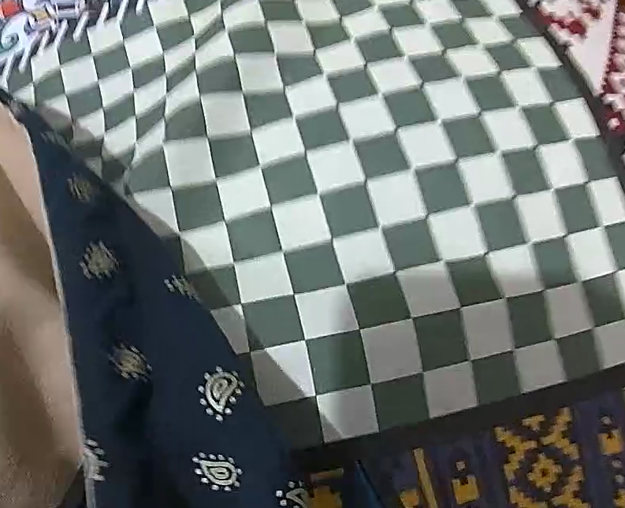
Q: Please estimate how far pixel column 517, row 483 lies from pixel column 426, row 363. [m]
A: 0.043 m
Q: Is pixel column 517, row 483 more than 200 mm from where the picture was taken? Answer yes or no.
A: no
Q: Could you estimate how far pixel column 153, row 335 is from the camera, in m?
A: 0.108 m
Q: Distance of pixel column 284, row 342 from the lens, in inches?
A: 5.1 in
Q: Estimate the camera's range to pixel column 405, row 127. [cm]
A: 15.3 cm
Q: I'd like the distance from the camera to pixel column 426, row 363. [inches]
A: 5.1 in
